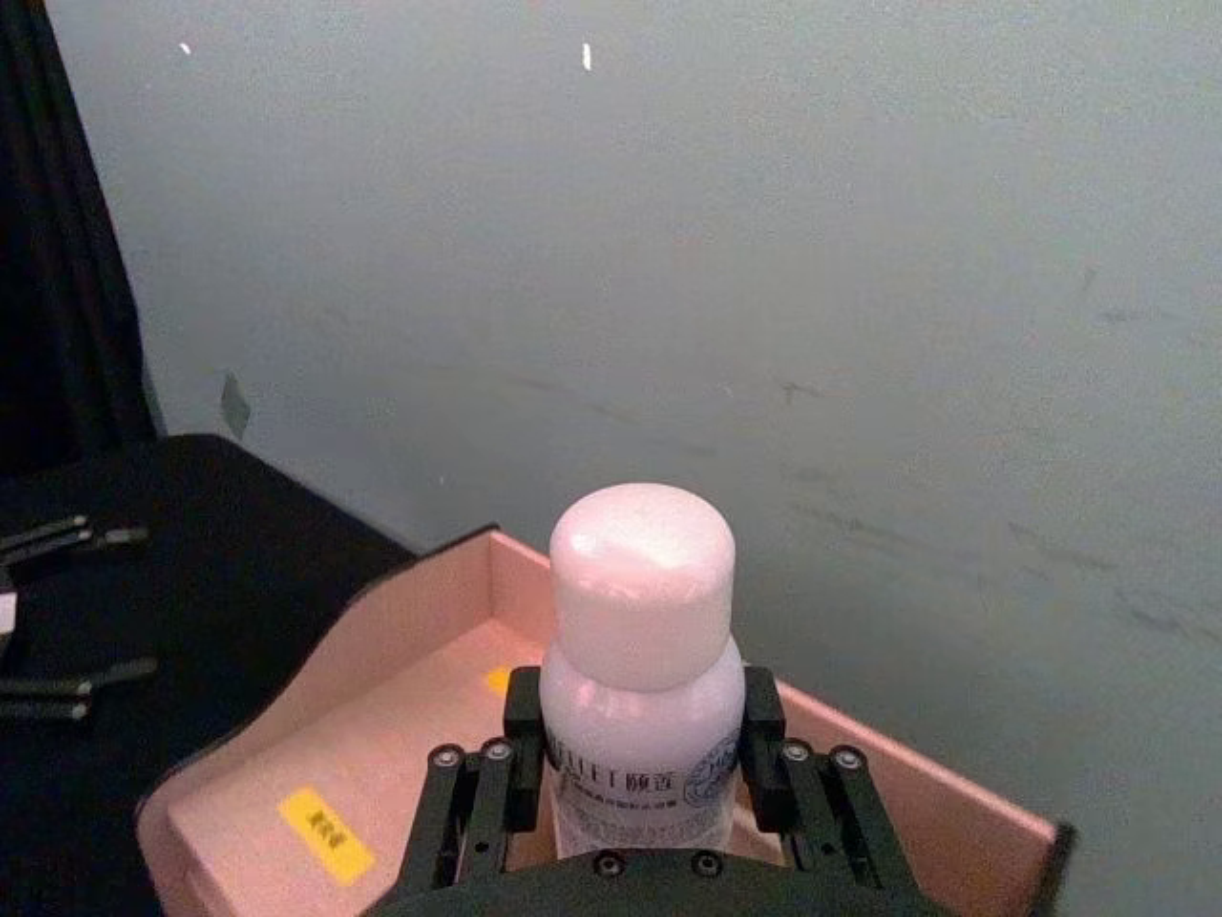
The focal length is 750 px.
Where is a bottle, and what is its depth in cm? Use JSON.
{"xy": [642, 688], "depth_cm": 13.1}
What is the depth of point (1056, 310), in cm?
27.4
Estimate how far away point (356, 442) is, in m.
0.643
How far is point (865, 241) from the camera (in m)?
0.311
